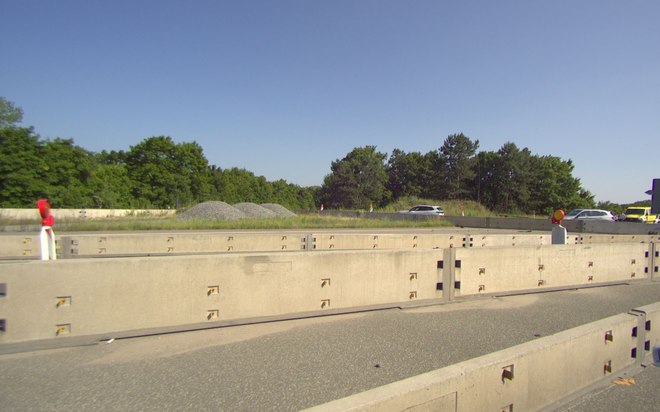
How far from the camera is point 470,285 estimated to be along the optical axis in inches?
234

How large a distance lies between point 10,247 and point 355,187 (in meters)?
46.8

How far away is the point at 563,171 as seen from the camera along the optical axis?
53699 mm

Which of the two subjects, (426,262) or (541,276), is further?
(541,276)

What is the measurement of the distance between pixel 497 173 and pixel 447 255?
160 ft

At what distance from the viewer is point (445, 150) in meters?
52.8

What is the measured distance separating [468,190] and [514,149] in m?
8.06

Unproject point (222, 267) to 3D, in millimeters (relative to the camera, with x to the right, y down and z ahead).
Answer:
(-1328, 734, 4300)

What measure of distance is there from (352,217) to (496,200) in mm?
30281

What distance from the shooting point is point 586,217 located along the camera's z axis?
2432 centimetres

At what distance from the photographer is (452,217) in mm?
28591

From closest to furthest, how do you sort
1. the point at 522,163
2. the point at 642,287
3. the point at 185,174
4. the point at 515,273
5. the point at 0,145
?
the point at 515,273, the point at 642,287, the point at 0,145, the point at 522,163, the point at 185,174

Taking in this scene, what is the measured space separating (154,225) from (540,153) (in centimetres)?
5984

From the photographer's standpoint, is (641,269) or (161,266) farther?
(641,269)

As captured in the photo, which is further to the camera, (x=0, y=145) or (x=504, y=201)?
(x=504, y=201)

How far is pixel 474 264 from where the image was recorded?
5.96 m

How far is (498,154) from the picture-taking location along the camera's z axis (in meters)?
51.6

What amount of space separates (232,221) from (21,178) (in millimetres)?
26310

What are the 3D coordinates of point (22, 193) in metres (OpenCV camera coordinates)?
(-28.98, -1.11, 32.91)

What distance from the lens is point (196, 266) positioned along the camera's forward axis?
4165mm

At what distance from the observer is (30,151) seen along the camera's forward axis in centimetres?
3374

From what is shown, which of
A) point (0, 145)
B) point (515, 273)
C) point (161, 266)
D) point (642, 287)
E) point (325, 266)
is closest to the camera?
point (161, 266)

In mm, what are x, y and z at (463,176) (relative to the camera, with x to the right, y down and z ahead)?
(20832, -4400, 53944)
